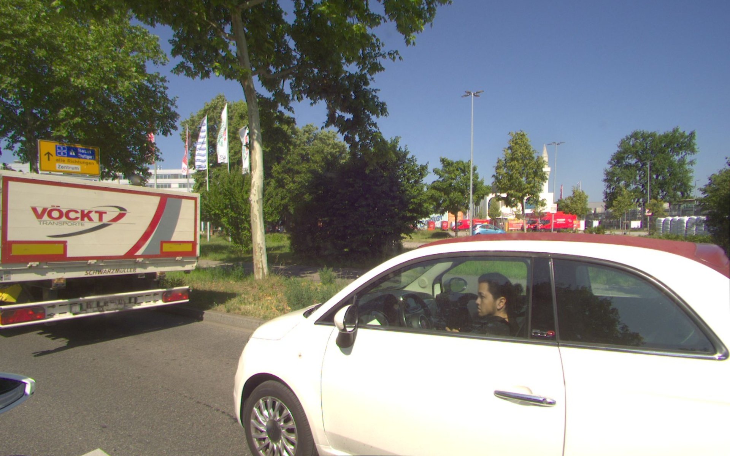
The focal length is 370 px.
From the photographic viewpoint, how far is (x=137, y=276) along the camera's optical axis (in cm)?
606

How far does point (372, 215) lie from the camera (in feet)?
50.4

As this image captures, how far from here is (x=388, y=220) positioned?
1560 centimetres

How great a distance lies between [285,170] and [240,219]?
8.23m

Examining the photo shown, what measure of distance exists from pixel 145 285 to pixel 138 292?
0.42 ft

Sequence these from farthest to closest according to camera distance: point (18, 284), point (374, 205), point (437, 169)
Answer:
point (437, 169), point (374, 205), point (18, 284)

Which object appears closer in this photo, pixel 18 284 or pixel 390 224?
pixel 18 284

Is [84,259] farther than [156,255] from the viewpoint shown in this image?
No

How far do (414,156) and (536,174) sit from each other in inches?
289

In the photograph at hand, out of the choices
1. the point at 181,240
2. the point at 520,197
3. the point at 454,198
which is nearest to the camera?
the point at 181,240

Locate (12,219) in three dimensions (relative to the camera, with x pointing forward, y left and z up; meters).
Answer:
(4.33, 4.10, 0.17)

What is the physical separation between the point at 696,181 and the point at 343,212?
9572cm

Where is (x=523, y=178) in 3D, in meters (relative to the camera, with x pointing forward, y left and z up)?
(20.41, -8.64, 2.96)

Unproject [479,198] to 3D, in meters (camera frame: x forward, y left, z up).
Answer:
(35.16, -10.70, 3.26)

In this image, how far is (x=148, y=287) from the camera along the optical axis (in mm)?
6632

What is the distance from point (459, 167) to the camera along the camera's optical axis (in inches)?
1410

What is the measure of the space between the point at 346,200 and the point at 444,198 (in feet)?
70.9

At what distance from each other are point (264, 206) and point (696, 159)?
103 metres

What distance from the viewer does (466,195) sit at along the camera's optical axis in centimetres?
3751

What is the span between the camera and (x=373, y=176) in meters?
14.4

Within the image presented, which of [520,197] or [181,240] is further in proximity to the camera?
[520,197]

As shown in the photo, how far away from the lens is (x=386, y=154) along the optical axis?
1087 cm

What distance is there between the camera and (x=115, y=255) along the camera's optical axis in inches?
204
